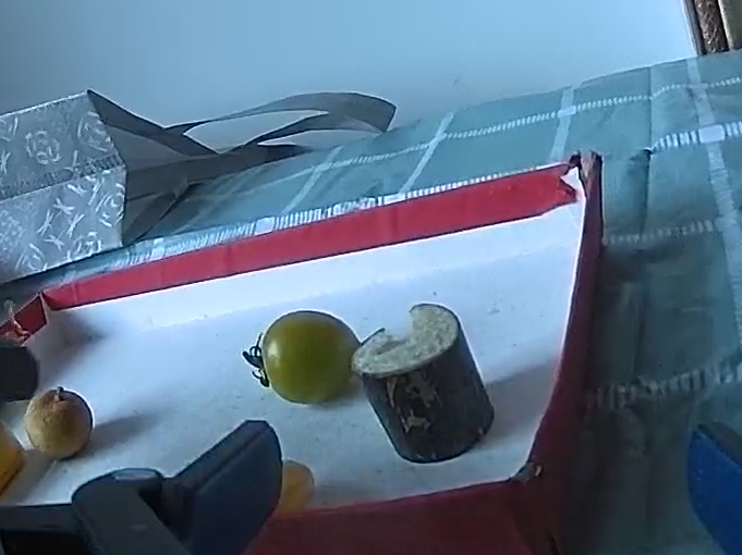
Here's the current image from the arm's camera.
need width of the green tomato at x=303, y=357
About 0.035 m, judging by the image.

